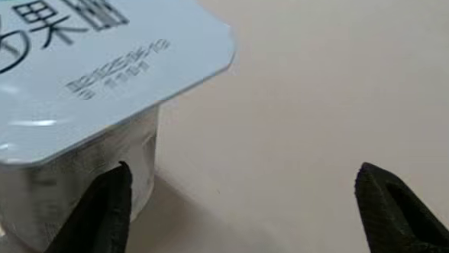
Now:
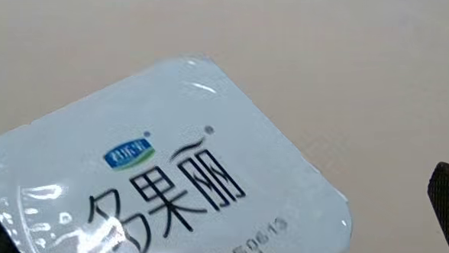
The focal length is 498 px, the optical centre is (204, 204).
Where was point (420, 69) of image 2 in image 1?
out of view
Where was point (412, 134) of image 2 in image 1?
[263, 10]
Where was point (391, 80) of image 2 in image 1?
out of view
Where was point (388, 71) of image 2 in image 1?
out of view
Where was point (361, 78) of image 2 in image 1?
out of view
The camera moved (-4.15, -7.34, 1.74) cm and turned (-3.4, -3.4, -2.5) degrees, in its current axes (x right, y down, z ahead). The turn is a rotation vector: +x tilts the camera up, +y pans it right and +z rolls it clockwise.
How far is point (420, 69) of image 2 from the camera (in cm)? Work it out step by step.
In image 1: out of view, so can't triangulate
Depth: about 22.4 cm
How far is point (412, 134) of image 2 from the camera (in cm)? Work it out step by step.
In image 1: (263, 10)
Lens distortion: small
Corrected for the turn = (263, 10) rotated by (3.4, 3.4, 2.5) degrees = (305, -23)
Shift in y = -23 - 134 = -157 px
Pixels from centre = -23 - 204 = -227 px
Depth = (focal length * move down - pixels from centre * move ahead) / shift = (498 * (-7.34) - (-227) * 1.74) / (-157) = (-3655.32 - (-394.98)) / (-157) = -3260.34 / (-157) = 20.8 cm
